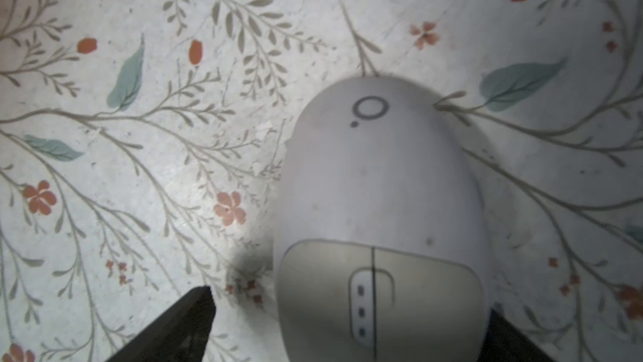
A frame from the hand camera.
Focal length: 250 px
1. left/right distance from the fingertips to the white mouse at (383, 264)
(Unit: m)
right 0.013 m
